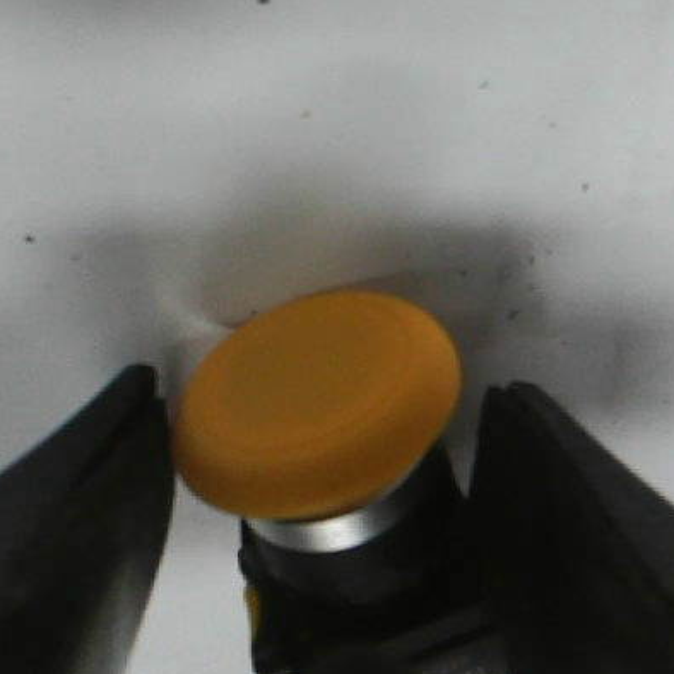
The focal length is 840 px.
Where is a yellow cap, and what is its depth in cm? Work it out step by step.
Location: (312, 409)
Opposite edges: (202, 497), (430, 314)
Apparent span = √((430 - 202)² + (497 - 314)²) = 292 px
Physical span ≈ 3.7 cm
Distance from the camera = focal length × physical span / apparent span = 840 × 3.7 / 292 = 10.6 cm
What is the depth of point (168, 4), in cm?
10.5
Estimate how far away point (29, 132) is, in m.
0.108
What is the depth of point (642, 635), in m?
0.076
